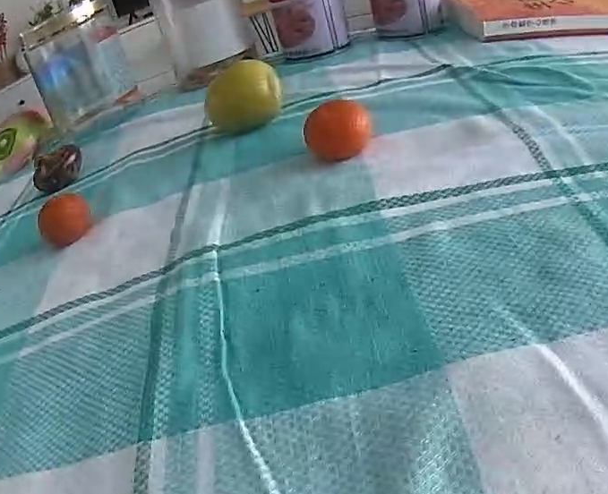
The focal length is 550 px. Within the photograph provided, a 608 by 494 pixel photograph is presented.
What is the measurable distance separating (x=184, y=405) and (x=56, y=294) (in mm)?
132

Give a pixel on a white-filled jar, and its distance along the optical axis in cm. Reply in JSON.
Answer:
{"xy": [203, 30], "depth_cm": 47.7}

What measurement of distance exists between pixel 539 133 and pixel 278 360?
181mm

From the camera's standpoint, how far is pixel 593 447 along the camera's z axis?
0.120m

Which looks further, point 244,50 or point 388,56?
point 244,50

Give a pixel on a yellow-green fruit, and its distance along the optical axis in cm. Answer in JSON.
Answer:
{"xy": [244, 95], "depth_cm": 34.3}

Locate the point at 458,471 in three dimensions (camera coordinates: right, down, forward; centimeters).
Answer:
(3.9, 5.6, 12.7)

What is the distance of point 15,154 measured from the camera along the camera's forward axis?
485 mm

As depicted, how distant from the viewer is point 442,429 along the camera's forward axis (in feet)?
0.455

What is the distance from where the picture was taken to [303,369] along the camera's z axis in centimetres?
17.3

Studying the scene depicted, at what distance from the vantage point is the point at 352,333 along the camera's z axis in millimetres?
180

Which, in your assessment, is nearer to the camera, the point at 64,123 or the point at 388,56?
the point at 388,56

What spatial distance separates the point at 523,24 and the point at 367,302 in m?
0.336

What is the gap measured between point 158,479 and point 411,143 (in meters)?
0.206

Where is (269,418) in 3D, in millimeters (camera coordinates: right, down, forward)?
(-11, 51, 160)

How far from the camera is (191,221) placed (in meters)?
0.279

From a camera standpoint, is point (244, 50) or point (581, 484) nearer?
point (581, 484)

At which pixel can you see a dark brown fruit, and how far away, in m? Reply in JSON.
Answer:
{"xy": [57, 166], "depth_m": 0.397}

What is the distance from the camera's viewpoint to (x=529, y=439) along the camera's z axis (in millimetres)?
128

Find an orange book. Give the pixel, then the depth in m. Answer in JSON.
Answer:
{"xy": [561, 8], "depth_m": 0.409}

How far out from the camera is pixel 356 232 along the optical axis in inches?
8.96
